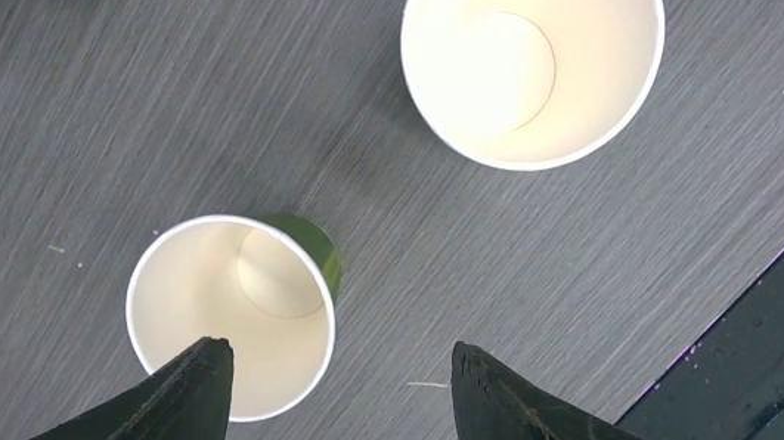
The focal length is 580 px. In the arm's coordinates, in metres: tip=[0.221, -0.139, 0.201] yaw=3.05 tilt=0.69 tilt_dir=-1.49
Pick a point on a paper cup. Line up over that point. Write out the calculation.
Paper cup: pixel (533, 30)
Spot straight below the gripper: (390, 244)
Gap right in the picture ≈ 0.072 m
Gap up in the picture ≈ 0.112 m
Picture right, in the arm's axes = (cos(yaw), sin(yaw)) = (cos(3.05), sin(3.05)) = (-0.996, 0.091)
Picture up, in the arm's axes = (-sin(yaw), cos(yaw)) = (-0.091, -0.996)
Move = gap right × picture right + gap up × picture up = 0.072 × (-0.996, 0.091) + 0.112 × (-0.091, -0.996) = (-0.082, -0.105) m
Goal = tip + move = (0.221, -0.139) + (-0.082, -0.105) = (0.139, -0.244) m
Length of the move = √((-0.082)² + (-0.105)²) = 0.133 m
Lined up already (within 0.02 m)? 0.133 ≥ 0.02, so no
